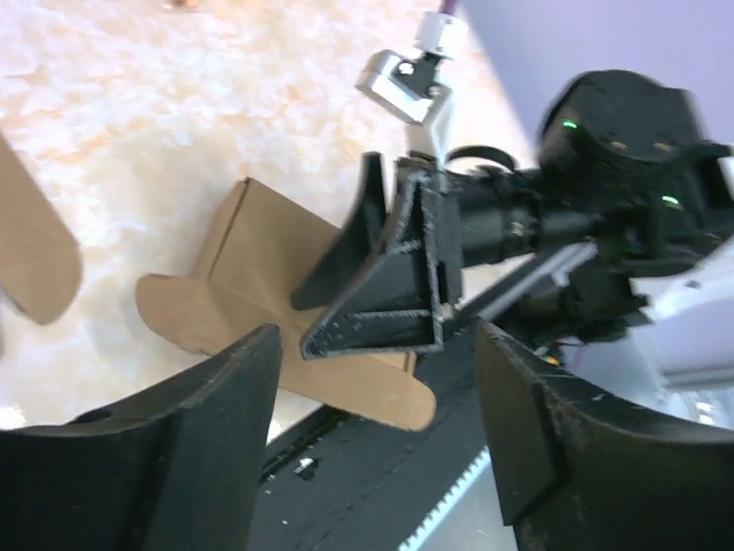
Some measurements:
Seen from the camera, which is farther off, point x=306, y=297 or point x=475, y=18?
Point x=475, y=18
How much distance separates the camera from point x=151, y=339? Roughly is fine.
303 mm
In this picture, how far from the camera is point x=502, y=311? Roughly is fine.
532 mm
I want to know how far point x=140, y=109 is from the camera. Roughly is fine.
344 mm
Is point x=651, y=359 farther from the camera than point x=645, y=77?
Yes
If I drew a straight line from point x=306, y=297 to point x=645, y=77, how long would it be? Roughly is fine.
237 mm
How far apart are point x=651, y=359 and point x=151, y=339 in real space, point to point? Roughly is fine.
768 mm
